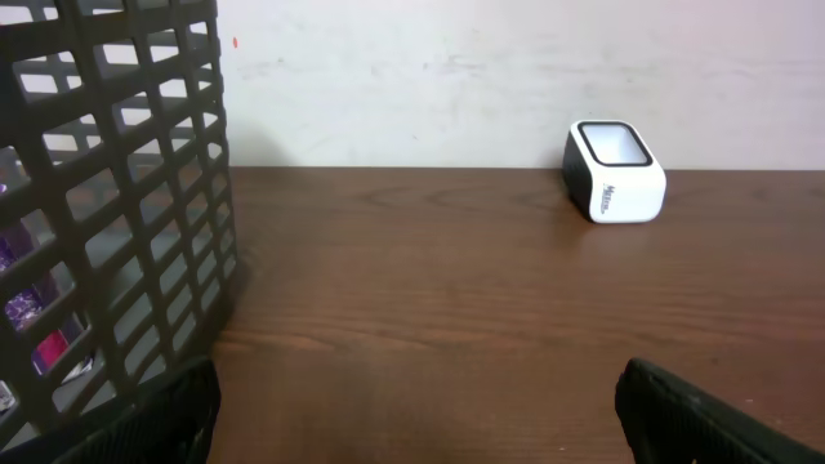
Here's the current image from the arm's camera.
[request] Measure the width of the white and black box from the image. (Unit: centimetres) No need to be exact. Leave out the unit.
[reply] 11
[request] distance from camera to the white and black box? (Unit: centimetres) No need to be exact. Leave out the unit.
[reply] 45
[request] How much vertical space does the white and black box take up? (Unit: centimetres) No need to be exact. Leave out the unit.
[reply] 9
